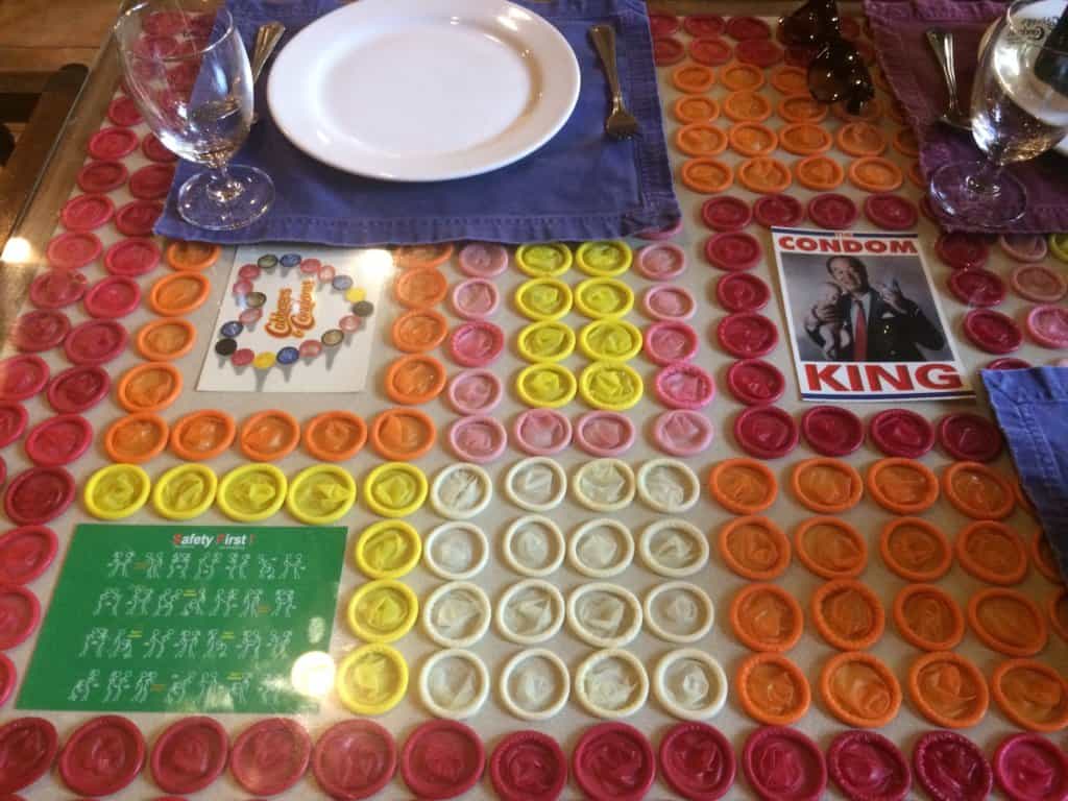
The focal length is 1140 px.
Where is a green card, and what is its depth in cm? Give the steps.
Pixel: (187, 621)
Edge pixels: (33, 653), (335, 588)
Size in the image = sqrt((335 - 33)**2 + (653 - 588)**2) = 309 px
True size ~ 17.0 cm
Depth = focal length * true size / size in the image = 1140 * 17.0 / 309 = 62.7 cm
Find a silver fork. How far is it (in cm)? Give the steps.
Pixel: (608, 61)
Edge pixels: (601, 25), (624, 138)
Size in the image = sqrt((624 - 601)**2 + (138 - 25)**2) = 115 px
True size ~ 8.6 cm
Depth = focal length * true size / size in the image = 1140 * 8.6 / 115 = 85.3 cm
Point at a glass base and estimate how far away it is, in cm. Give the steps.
Pixel: (978, 193)
Edge pixels: (931, 183), (1026, 205)
Size in the image = sqrt((1026 - 931)**2 + (205 - 183)**2) = 98 px
True size ~ 6.8 cm
Depth = focal length * true size / size in the image = 1140 * 6.8 / 98 = 79.1 cm
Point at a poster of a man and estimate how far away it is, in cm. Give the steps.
Pixel: (864, 318)
Edge pixels: (781, 228), (943, 397)
Size in the image = sqrt((943 - 781)**2 + (397 - 228)**2) = 234 px
True size ~ 15.3 cm
Depth = focal length * true size / size in the image = 1140 * 15.3 / 234 = 74.5 cm
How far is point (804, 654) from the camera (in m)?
0.624
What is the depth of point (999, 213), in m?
0.786
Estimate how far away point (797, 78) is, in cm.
88.3
